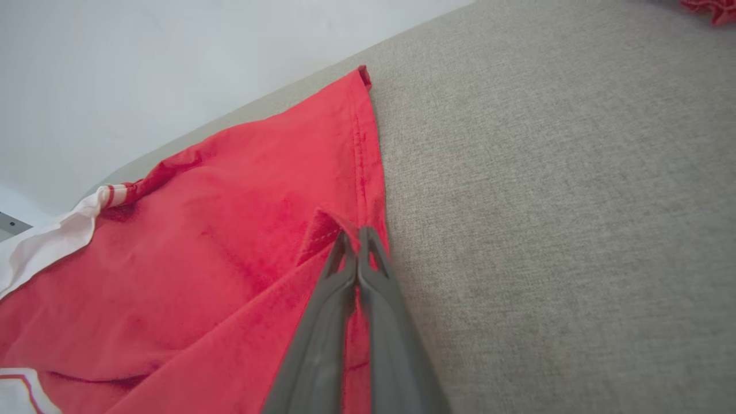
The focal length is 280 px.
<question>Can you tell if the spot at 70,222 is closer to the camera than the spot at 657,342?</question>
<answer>no</answer>
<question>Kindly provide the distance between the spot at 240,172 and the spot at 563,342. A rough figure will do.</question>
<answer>0.23 m</answer>
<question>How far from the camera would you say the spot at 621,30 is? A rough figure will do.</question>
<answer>0.17 m</answer>
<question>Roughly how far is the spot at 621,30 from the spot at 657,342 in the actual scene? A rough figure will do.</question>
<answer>0.19 m</answer>
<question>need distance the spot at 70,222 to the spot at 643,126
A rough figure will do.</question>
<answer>0.41 m</answer>
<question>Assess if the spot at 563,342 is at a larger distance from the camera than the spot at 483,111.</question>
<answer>no</answer>
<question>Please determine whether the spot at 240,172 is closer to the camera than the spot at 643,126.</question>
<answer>no</answer>
